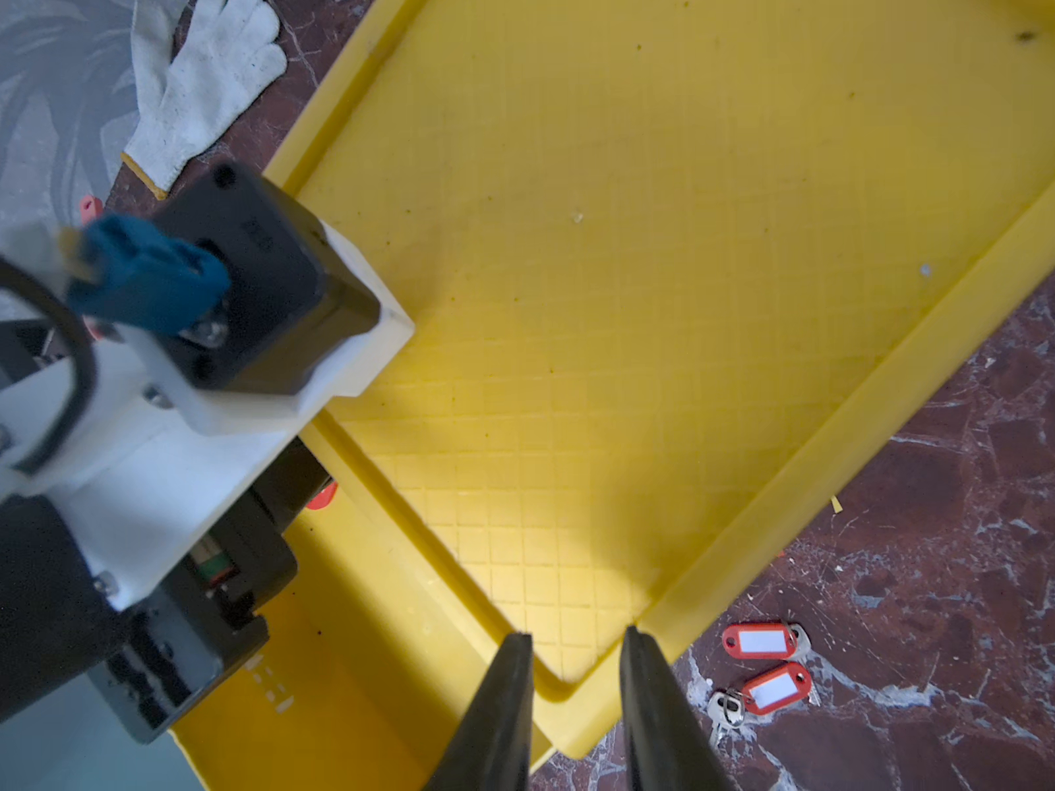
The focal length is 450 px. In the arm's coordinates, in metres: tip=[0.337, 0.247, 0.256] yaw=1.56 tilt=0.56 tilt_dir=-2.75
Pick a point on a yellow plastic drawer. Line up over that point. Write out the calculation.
Yellow plastic drawer: at (701, 221)
Where the gripper would land: (599, 605)
Offset right in the image ≈ 0.027 m
Offset up in the image ≈ 0.094 m
Image right, in the arm's axes = (cos(yaw), sin(yaw)) = (cos(1.56), sin(1.56)) = (0.011, 1.000)
Image up, in the arm's axes = (-sin(yaw), cos(yaw)) = (-1.000, 0.011)
Move = offset right * image right + offset up * image up = 0.027 * (0.011, 1.000) + 0.094 * (-1.000, 0.011) = (-0.094, 0.028) m
Target = tip + move = (0.337, 0.247) + (-0.094, 0.028) = (0.243, 0.275) m
Length of the move = sqrt((-0.094)^2 + 0.028^2) = 0.098 m
Lined up before moving (within 0.02 m)? 0.098 >= 0.02, so no
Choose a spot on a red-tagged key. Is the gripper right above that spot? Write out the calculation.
Red-tagged key: at (784, 685)
Where the gripper would land: (599, 605)
Offset right in the image ≈ 0.091 m
Offset up in the image ≈ -0.125 m
Image right, in the arm's axes = (cos(yaw), sin(yaw)) = (cos(1.56), sin(1.56)) = (0.011, 1.000)
Image up, in the arm's axes = (-sin(yaw), cos(yaw)) = (-1.000, 0.011)
Move = offset right * image right + offset up * image up = 0.091 * (0.011, 1.000) + (-0.125) * (-1.000, 0.011) = (0.126, 0.090) m
Target = tip + move = (0.337, 0.247) + (0.126, 0.090) = (0.463, 0.337) m
Length of the move = sqrt(0.126^2 + 0.090^2) = 0.155 m
Lined up (within 0.02 m)? 0.155 >= 0.02, so no
